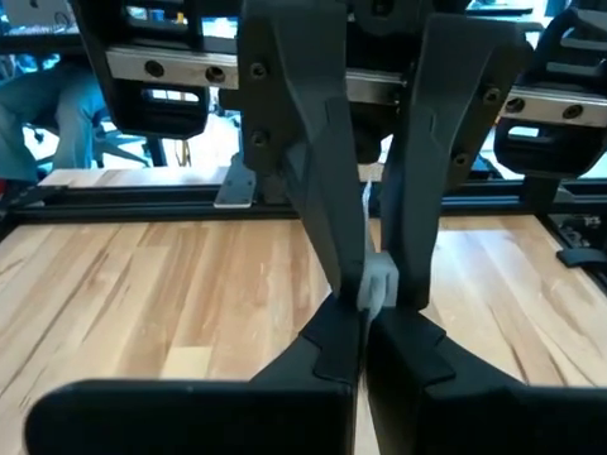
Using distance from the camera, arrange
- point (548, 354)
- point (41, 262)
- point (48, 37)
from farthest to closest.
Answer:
point (48, 37)
point (41, 262)
point (548, 354)

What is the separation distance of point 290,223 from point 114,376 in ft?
0.929

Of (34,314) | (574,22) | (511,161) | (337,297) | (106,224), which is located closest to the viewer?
(337,297)

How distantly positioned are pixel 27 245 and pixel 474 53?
584mm

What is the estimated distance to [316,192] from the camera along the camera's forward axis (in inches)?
4.23

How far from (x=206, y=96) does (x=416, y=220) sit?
0.093 metres

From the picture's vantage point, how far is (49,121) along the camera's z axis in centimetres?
198.7

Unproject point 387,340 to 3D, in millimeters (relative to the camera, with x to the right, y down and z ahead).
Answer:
(15, 20, 72)

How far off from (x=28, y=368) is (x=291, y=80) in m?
0.389

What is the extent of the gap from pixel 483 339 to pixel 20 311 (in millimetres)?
470

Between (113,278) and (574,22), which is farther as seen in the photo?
(113,278)

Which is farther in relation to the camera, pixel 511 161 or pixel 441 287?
pixel 441 287

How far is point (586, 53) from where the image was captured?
0.131 meters

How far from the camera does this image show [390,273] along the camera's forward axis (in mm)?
92

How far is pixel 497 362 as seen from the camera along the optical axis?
360 mm

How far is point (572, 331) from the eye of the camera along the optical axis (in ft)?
1.272

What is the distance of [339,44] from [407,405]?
9.6cm

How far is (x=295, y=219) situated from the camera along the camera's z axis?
56.4 cm

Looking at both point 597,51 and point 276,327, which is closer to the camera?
point 597,51

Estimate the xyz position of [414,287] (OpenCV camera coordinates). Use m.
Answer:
(0.025, 0.013, 0.091)

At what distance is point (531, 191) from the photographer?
1.802 ft

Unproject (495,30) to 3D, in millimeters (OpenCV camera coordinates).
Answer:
(55, -57, 117)

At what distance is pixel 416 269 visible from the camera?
91 millimetres
